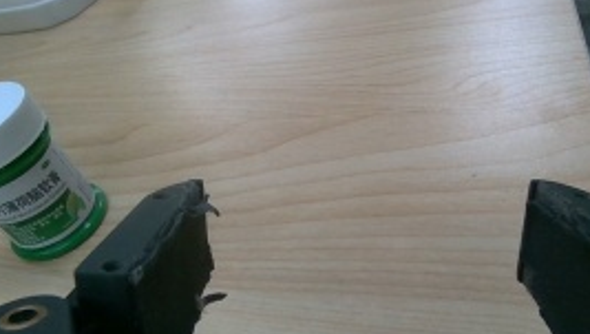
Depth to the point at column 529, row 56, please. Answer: 0.202 metres
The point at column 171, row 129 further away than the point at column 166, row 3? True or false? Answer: false
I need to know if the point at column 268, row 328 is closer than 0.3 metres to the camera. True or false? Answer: true
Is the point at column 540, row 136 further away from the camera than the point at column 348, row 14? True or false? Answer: false
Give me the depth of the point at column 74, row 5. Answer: 0.372 metres
